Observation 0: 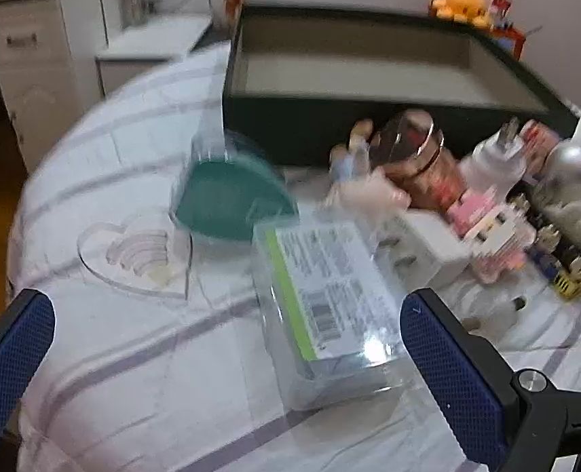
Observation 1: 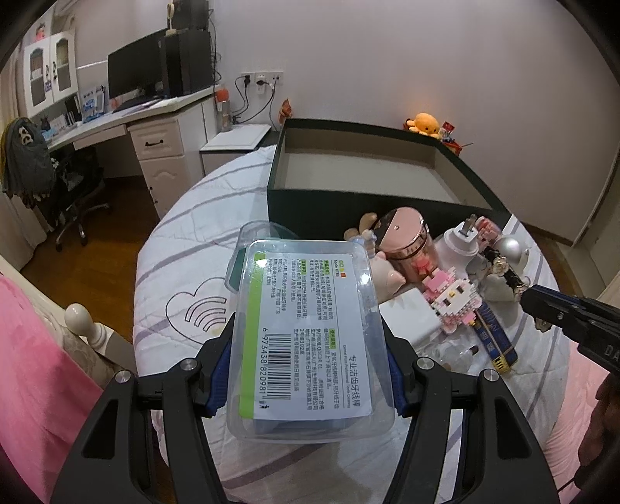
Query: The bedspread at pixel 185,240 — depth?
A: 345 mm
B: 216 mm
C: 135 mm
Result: B: 216 mm
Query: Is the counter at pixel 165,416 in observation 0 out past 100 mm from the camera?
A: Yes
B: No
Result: A: Yes
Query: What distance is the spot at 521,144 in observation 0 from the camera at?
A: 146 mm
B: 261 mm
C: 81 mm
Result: B: 261 mm
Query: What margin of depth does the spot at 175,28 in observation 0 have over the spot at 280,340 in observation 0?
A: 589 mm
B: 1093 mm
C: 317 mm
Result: B: 1093 mm
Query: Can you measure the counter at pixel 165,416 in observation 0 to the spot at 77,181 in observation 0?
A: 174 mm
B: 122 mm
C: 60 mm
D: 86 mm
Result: A: 174 mm
